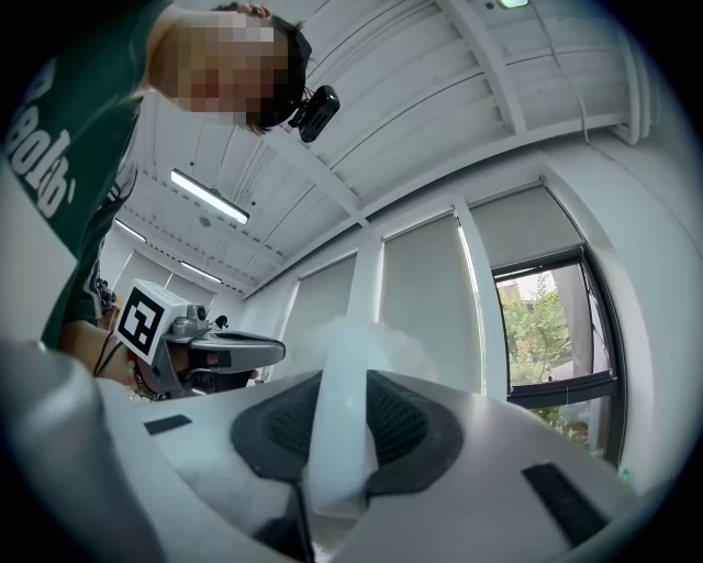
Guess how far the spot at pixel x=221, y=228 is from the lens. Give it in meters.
2.01 meters.

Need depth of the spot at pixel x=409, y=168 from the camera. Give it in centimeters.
125 centimeters.

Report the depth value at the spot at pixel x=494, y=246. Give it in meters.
0.91 meters.

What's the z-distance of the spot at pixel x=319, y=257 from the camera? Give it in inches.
89 inches.

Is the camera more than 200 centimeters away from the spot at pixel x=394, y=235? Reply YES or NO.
NO.

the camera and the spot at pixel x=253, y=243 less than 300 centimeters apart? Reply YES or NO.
YES.

